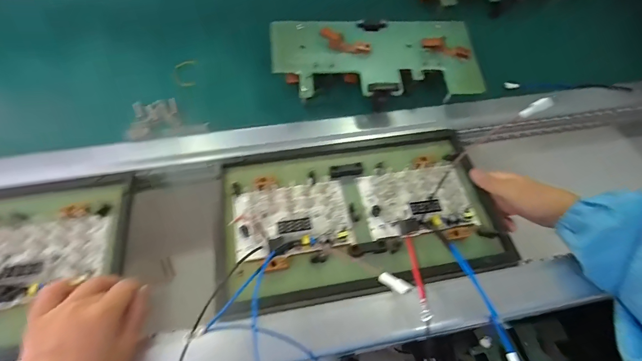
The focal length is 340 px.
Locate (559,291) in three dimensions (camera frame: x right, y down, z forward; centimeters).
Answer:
(27.6, 12.8, 38.7)

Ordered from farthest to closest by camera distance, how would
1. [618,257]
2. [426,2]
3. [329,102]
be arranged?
[426,2] → [329,102] → [618,257]

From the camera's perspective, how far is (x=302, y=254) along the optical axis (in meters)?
0.38

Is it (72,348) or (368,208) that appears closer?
(72,348)

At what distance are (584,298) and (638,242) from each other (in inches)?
3.42

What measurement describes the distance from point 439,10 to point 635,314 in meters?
0.49

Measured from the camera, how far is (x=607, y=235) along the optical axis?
1.115ft

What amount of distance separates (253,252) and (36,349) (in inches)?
7.67

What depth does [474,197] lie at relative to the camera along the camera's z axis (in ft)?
1.42

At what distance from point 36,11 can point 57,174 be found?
30.1 cm

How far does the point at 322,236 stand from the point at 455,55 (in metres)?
0.34

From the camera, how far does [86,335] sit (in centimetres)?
27.2

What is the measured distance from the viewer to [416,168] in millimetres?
439

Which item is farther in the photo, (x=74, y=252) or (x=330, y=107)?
(x=330, y=107)

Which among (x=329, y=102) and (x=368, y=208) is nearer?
(x=368, y=208)

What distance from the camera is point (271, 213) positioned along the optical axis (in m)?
0.41

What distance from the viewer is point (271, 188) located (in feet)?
1.35

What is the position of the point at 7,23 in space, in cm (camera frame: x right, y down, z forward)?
(-48.0, -24.1, 51.5)

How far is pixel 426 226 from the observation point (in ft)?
1.31

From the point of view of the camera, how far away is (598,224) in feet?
1.14

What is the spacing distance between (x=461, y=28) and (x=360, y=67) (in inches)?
6.72

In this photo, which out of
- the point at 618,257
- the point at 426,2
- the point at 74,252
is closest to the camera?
the point at 618,257

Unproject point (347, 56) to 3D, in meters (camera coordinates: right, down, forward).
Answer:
(0.038, -0.180, 0.485)
